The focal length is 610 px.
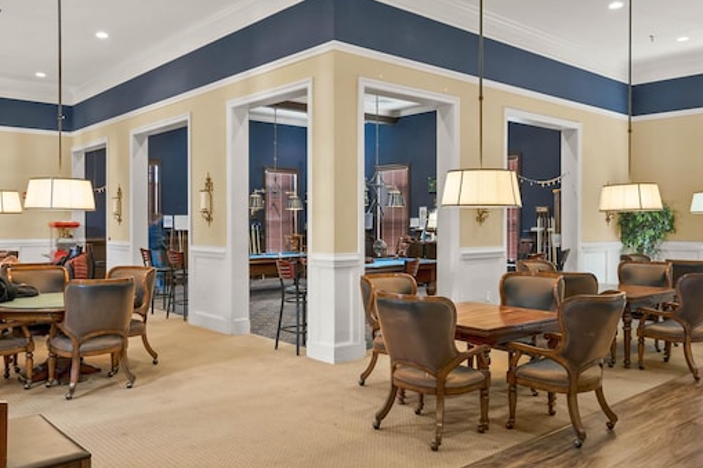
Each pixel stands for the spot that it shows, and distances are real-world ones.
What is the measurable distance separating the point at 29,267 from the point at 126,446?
3.06 metres

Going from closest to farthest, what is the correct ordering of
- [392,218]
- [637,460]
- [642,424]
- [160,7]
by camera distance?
[637,460]
[642,424]
[160,7]
[392,218]

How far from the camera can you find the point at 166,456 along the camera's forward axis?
346cm

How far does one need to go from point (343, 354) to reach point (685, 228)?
652cm

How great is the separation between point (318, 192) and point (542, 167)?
6957mm

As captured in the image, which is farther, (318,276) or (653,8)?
(653,8)

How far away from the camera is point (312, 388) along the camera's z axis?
16.1ft

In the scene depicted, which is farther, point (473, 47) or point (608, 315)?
point (473, 47)

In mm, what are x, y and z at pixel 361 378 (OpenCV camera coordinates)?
(76, 1186, 4998)

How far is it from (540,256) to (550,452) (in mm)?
5470

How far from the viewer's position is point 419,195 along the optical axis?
13.3 meters

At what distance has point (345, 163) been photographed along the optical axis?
234 inches

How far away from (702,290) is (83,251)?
827cm

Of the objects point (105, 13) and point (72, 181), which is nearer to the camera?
point (72, 181)

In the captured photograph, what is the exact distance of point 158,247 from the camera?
12374mm

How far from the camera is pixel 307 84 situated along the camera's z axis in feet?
20.0

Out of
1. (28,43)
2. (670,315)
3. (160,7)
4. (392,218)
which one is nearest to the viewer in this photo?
(670,315)

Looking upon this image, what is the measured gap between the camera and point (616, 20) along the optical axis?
25.3 ft

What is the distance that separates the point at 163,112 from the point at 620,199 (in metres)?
5.77

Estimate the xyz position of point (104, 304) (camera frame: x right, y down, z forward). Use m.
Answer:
(-1.89, 0.54, 4.59)

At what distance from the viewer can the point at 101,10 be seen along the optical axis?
6.94 metres

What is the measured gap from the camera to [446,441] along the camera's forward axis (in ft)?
12.3

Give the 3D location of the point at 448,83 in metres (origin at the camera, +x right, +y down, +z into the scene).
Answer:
(1.06, -1.66, 6.92)
